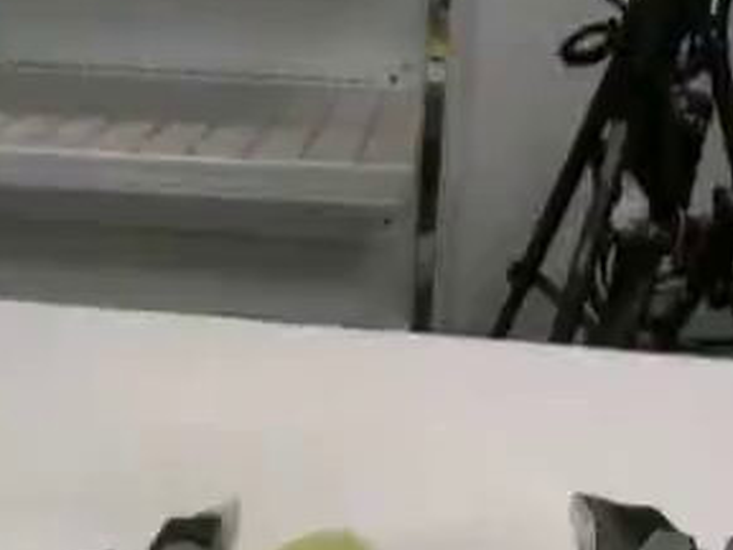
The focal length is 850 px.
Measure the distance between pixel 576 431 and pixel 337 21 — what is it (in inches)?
36.45

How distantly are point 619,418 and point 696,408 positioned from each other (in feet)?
0.11

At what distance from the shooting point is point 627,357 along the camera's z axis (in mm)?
371

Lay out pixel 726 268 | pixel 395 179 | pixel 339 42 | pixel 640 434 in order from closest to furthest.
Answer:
pixel 640 434 < pixel 395 179 < pixel 726 268 < pixel 339 42

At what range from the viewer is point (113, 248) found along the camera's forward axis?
4.150 feet

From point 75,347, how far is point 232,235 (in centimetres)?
87.3

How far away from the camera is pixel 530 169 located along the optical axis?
4.187ft

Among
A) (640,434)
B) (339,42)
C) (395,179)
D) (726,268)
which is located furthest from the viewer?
(339,42)

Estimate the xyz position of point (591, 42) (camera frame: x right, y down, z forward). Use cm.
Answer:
(28.4, -29.0, 107.4)

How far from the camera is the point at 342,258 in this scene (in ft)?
4.02

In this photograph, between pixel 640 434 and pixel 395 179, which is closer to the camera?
pixel 640 434

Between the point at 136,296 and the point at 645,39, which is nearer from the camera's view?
the point at 645,39

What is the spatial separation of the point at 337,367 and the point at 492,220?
984 millimetres

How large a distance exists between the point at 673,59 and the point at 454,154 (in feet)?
1.64

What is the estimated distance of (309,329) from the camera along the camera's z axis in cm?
39.0

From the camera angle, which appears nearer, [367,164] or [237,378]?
[237,378]

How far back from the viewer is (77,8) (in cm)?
118.1

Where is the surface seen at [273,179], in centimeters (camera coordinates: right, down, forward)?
(-9.0, -9.1, 83.7)

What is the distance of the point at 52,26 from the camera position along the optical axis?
119.4 centimetres

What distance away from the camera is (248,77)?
3.859 ft

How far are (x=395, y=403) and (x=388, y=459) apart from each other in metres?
0.04

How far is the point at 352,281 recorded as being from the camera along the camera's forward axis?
1.23 m

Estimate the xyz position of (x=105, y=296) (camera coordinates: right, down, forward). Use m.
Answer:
(-0.394, 0.035, 1.291)
